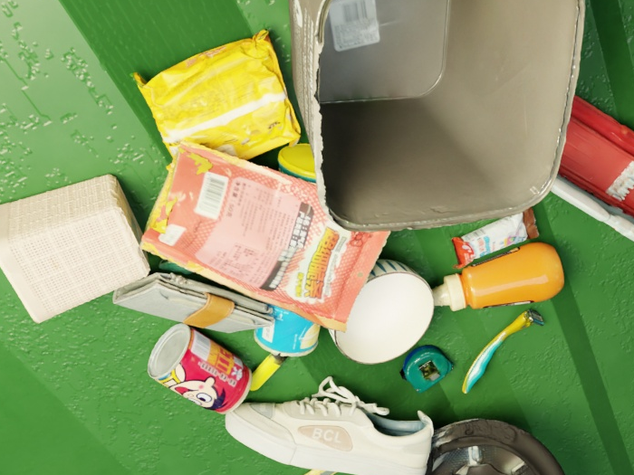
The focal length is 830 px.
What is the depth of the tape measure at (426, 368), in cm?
100.0
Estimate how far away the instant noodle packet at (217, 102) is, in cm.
74.4
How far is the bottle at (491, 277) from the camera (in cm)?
93.4
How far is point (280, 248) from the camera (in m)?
0.715
